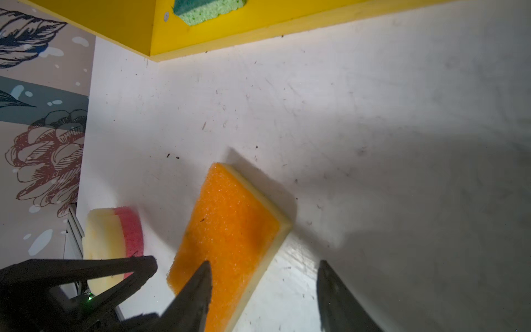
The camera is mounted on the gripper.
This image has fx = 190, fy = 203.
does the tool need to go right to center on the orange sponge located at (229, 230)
No
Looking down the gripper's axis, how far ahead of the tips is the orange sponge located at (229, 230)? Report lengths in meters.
It's 0.032 m.
